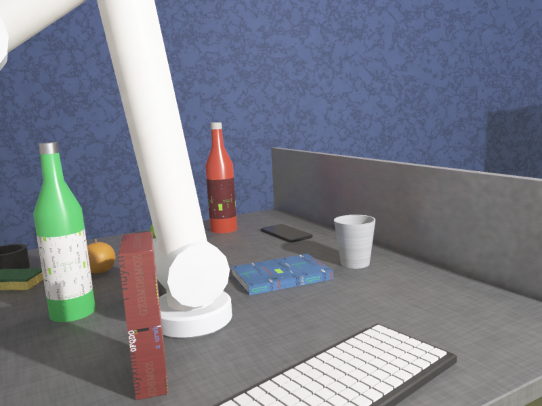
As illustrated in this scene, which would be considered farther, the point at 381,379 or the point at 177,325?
the point at 177,325

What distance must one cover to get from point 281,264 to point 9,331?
0.503 m

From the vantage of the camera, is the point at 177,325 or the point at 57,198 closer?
the point at 177,325

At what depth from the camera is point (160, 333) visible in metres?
0.575

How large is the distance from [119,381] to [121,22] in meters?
0.476

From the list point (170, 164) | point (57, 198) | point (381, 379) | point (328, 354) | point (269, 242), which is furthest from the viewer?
point (269, 242)

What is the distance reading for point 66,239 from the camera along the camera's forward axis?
78.9 centimetres

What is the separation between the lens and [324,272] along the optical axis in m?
0.934

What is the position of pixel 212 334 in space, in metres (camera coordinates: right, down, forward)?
(-0.091, 0.205, 0.741)

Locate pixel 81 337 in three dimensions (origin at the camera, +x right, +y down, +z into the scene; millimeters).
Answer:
(-298, 213, 752)

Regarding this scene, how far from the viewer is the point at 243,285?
92.4 cm

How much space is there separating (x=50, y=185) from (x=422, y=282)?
0.684m

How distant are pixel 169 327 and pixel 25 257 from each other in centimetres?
55.0

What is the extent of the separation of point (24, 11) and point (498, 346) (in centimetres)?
77.8

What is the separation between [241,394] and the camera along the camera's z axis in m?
0.562

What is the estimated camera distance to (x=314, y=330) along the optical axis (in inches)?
29.04

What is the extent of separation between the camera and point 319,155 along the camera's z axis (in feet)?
4.350

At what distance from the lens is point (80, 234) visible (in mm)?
811

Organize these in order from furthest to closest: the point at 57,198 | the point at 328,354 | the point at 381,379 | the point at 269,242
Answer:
the point at 269,242 > the point at 57,198 > the point at 328,354 > the point at 381,379

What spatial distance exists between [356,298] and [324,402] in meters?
0.332

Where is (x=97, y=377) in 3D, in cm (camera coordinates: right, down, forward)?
(-23.2, 23.4, 63.9)

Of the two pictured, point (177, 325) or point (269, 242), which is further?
point (269, 242)

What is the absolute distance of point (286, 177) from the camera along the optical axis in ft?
4.942
